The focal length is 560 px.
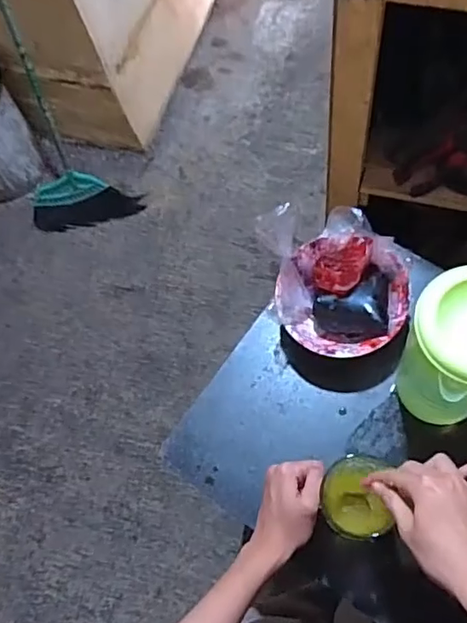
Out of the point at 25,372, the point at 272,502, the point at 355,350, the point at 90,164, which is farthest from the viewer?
the point at 90,164

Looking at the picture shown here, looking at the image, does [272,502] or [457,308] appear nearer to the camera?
[457,308]

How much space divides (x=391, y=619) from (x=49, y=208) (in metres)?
1.493

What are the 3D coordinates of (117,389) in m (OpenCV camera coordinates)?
(-0.295, 0.205, 1.444)

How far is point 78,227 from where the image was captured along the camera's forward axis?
169.2 cm

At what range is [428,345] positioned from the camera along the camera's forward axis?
18.32 inches

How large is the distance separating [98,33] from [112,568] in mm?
1303

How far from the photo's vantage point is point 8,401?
1467mm

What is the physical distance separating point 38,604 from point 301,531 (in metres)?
1.013

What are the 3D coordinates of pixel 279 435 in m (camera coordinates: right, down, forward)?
(0.056, 0.148, 0.651)

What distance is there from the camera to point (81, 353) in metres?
1.494

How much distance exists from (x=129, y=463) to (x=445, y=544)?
42.93 inches

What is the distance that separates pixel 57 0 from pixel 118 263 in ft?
2.143

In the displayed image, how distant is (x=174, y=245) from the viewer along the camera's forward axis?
1.596 meters

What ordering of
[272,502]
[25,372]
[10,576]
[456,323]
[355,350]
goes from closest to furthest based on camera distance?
1. [456,323]
2. [272,502]
3. [355,350]
4. [10,576]
5. [25,372]

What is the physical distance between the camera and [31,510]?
1341mm

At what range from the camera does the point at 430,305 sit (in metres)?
0.476

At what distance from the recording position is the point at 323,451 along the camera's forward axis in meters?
0.634

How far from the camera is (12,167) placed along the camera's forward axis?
1652 mm

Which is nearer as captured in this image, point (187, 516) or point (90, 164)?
point (187, 516)

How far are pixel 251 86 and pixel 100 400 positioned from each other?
1079mm

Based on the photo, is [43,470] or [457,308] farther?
[43,470]

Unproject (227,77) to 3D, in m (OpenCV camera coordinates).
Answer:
(-0.015, -0.745, 1.828)
